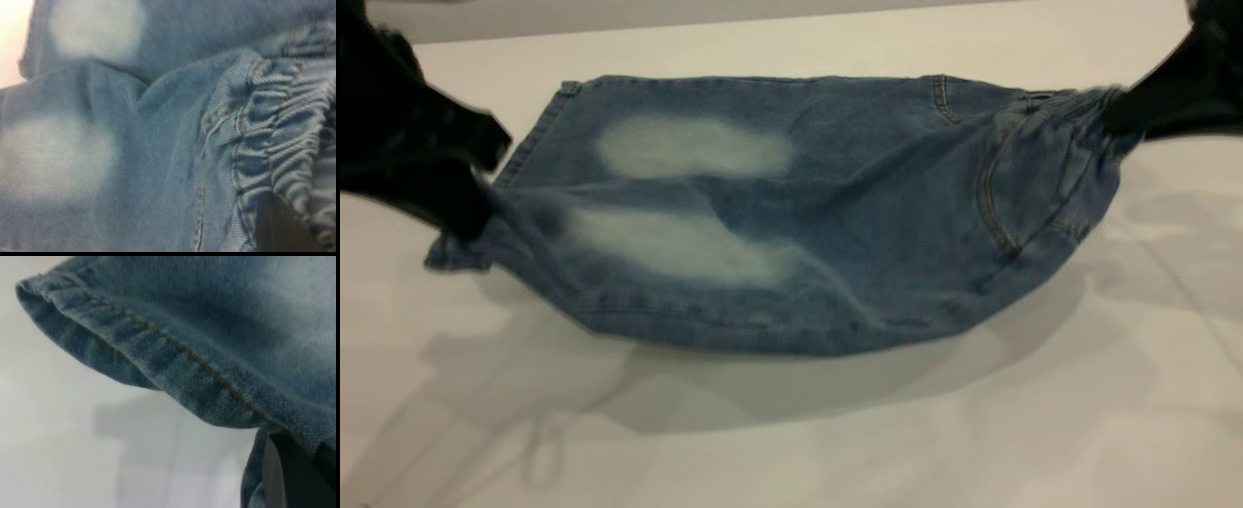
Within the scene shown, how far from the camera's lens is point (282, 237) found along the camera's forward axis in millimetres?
91
